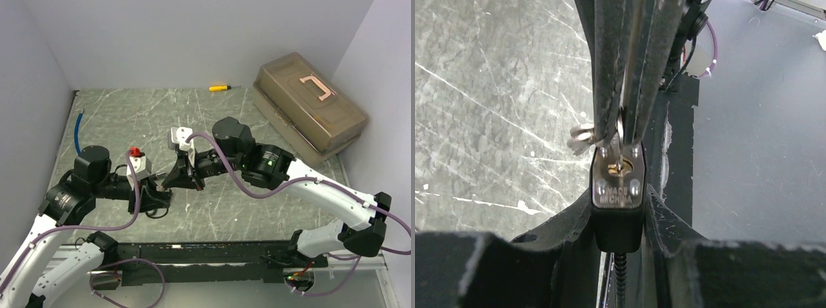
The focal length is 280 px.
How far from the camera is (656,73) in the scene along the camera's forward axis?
68 mm

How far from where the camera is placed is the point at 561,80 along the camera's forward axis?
49.0 centimetres

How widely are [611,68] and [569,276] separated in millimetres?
46

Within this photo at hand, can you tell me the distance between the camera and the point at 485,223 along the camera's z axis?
1.243 ft

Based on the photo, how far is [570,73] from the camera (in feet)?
1.642

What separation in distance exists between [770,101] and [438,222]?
0.626 metres

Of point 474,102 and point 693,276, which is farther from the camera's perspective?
point 474,102

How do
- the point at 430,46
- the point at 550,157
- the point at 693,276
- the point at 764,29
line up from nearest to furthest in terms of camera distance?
the point at 693,276, the point at 550,157, the point at 430,46, the point at 764,29

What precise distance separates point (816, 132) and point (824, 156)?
5.5cm

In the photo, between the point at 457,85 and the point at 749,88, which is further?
the point at 749,88

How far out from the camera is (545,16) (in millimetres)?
541

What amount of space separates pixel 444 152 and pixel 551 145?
14.6 cm

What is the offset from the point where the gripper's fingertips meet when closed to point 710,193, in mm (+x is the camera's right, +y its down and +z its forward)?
(150, 49, 309)

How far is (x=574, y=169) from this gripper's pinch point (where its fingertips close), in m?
0.292

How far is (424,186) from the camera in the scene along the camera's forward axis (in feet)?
1.258

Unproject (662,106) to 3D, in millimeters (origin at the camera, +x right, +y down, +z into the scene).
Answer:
(78, -87, 508)

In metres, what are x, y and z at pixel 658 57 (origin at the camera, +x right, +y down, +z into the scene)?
(0.009, -0.023, 0.065)

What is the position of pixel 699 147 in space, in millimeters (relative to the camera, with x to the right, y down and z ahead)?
(142, -12, 490)

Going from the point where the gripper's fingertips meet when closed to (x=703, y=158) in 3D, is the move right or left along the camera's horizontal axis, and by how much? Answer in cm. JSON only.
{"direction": "right", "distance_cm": 14.4}

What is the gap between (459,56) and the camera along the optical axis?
47.1 cm

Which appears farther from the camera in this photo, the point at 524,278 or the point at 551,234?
the point at 551,234

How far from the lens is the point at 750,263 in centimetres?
3.1

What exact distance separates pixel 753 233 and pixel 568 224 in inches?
17.48

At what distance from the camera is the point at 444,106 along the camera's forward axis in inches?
17.00

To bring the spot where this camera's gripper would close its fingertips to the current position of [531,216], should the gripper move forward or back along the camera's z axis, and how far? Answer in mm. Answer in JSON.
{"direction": "forward", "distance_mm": 244}

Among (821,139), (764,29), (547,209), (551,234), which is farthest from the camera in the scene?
(764,29)

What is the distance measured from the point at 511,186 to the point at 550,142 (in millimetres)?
88
